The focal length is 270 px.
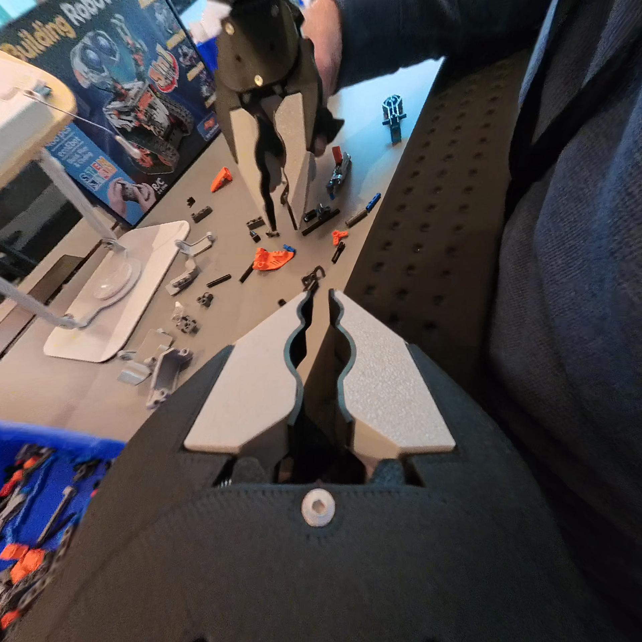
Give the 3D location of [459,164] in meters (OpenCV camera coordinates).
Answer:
(0.120, -0.135, 0.233)

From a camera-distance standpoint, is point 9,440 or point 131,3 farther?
point 131,3

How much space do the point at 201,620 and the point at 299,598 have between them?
0.045 feet

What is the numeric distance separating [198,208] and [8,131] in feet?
0.632

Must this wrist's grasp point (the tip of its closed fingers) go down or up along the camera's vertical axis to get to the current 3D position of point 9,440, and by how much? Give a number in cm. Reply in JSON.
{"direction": "down", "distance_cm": 13.6}

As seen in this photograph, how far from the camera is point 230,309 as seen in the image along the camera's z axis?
0.277 m

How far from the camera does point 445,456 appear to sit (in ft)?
0.202

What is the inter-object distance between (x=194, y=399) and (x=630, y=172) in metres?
0.147

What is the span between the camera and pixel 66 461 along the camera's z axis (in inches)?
9.93

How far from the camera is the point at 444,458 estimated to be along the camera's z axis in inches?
2.40

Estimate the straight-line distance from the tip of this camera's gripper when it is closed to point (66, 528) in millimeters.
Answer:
282

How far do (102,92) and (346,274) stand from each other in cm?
46.5

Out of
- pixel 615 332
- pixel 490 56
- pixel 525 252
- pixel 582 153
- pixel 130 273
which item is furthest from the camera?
pixel 130 273

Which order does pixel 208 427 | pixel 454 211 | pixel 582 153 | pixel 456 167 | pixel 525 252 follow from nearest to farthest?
pixel 208 427 < pixel 582 153 < pixel 525 252 < pixel 454 211 < pixel 456 167

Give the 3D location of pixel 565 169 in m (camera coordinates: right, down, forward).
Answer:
(0.109, -0.067, 0.120)

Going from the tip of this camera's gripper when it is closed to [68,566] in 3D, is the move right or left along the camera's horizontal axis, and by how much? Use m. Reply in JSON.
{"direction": "left", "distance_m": 0.043}

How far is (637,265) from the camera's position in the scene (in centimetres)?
7.9

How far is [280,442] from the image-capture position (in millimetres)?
70

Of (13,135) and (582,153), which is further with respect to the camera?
(13,135)

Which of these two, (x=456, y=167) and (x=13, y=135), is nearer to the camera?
(x=456, y=167)

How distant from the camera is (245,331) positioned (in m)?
0.256

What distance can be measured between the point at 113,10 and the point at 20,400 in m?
0.538

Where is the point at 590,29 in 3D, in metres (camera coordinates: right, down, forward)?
(0.122, -0.131, 0.122)

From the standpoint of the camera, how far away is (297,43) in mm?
199

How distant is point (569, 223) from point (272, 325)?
13.1 cm

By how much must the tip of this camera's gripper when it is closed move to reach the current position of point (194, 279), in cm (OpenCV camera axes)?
(-15.4, -3.5, 17.5)

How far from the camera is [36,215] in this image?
3.690 feet
